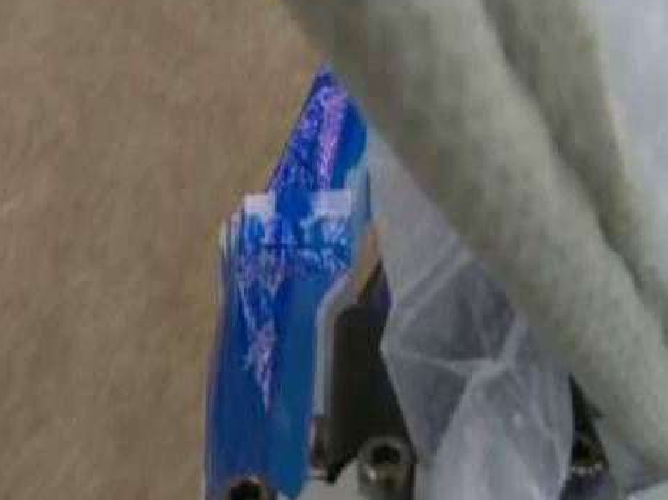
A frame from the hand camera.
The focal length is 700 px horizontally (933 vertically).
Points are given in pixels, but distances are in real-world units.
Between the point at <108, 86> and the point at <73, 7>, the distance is 1.7 in.
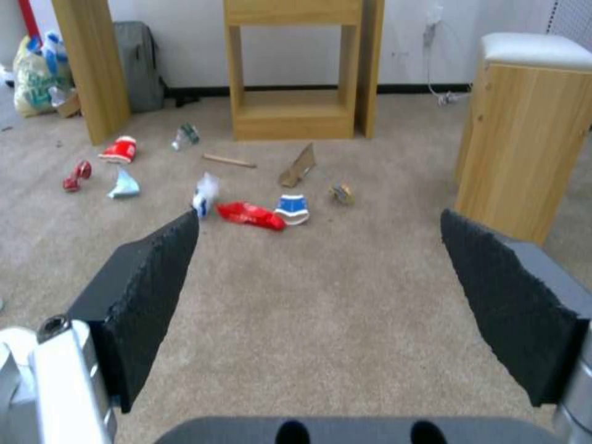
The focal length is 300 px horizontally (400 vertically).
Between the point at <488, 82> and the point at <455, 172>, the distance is 19.9 in.
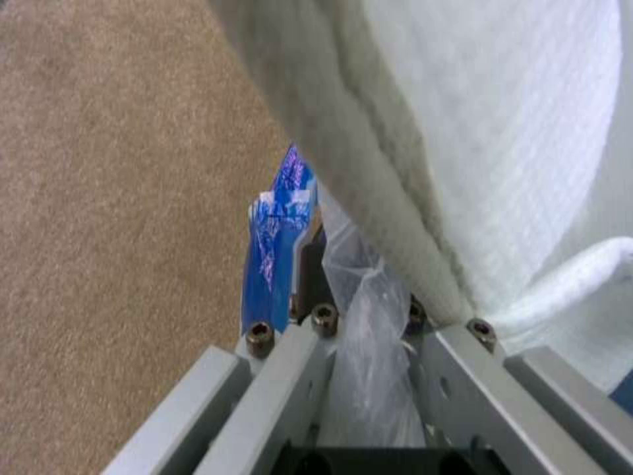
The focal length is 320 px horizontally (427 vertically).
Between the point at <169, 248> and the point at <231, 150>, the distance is 4.7 in.
